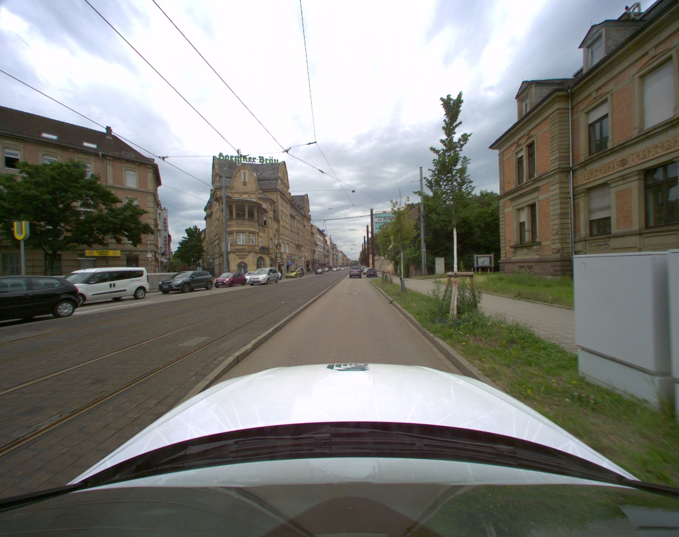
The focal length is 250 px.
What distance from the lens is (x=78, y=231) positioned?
2463 cm

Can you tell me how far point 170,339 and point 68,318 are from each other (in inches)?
222

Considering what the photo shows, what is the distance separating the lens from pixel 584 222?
14.0 metres

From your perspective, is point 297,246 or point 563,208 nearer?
point 563,208

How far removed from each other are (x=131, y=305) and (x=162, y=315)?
5156mm

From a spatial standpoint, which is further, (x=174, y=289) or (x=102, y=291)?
(x=174, y=289)

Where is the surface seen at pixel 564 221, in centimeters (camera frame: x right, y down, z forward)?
(1264, -257, 1461)

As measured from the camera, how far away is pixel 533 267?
1702 cm

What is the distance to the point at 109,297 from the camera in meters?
13.1

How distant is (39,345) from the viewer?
5.12 meters

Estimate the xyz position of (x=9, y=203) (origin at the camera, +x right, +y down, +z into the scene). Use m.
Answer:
(-27.22, -5.10, 20.65)

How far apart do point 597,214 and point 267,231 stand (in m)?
44.1

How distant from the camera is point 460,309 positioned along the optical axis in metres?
5.63

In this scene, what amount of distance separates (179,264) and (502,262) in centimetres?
3873

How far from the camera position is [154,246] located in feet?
116

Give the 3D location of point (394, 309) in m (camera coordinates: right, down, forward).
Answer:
(1.90, 1.59, 9.53)

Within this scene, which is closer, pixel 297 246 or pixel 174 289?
pixel 174 289

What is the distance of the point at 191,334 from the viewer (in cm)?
572

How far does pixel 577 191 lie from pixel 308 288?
17112 millimetres

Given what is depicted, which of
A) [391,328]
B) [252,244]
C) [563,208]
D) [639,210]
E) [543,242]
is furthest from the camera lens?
[252,244]

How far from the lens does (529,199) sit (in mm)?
17269

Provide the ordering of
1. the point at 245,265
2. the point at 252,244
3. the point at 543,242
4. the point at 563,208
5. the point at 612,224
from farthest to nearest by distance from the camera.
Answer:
1. the point at 245,265
2. the point at 252,244
3. the point at 543,242
4. the point at 563,208
5. the point at 612,224

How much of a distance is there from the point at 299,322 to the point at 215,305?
5224 mm
